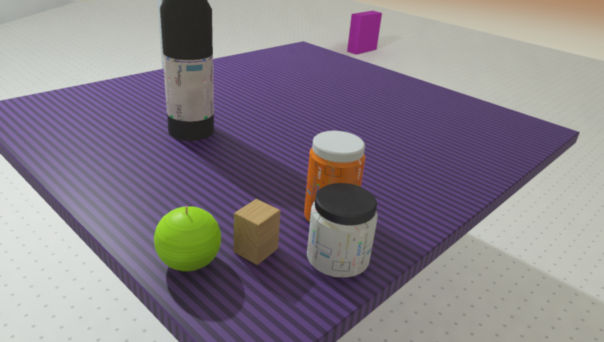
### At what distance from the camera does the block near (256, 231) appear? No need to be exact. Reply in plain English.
Roughly 595 mm from the viewpoint.

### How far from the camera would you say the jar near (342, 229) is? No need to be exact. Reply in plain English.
569 mm, roughly.

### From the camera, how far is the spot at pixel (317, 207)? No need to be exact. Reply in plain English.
I'd estimate 585 mm.

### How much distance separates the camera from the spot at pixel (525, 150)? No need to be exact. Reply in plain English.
It's about 982 mm away.

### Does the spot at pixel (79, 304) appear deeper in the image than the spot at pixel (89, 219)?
yes

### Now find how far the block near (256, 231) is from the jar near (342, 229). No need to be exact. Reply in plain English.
Somewhere around 106 mm.

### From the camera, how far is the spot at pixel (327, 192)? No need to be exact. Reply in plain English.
About 604 mm from the camera.

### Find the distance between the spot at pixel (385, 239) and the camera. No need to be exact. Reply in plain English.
Roughly 688 mm.

